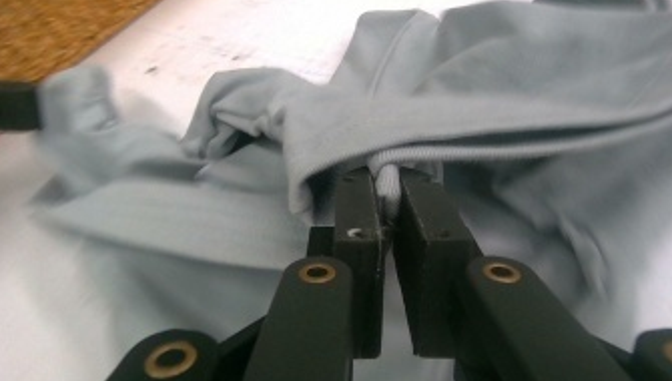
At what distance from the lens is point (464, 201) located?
0.174m

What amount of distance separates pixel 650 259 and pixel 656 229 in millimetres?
19

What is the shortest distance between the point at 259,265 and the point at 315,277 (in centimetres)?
11.5

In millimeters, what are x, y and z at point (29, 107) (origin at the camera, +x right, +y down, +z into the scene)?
(-161, -44, 230)

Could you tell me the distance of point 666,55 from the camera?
168 millimetres

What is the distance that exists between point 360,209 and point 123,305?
16.5cm

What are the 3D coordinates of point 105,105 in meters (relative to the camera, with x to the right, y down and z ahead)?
(-0.128, -0.048, 0.243)

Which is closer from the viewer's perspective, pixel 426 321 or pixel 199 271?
pixel 426 321

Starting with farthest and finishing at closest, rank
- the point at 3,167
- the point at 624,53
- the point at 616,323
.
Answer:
1. the point at 3,167
2. the point at 624,53
3. the point at 616,323

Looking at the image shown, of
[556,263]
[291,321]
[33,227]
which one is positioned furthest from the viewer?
[33,227]

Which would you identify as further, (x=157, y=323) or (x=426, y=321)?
(x=157, y=323)

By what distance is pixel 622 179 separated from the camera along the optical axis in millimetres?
153

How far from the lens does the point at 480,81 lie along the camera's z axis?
18.0 centimetres

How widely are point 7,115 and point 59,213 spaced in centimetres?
5.7

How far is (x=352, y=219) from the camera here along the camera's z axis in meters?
0.085

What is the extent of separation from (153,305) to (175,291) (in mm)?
12

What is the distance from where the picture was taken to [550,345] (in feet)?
0.178

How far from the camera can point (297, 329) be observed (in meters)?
0.059

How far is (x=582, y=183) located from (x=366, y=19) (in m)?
0.172

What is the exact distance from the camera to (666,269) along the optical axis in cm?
15.5

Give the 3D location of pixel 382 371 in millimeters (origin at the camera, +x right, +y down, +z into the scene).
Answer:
(14, 54, 132)

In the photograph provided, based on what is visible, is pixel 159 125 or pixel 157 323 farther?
pixel 159 125

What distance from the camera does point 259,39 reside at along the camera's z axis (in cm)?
33.1
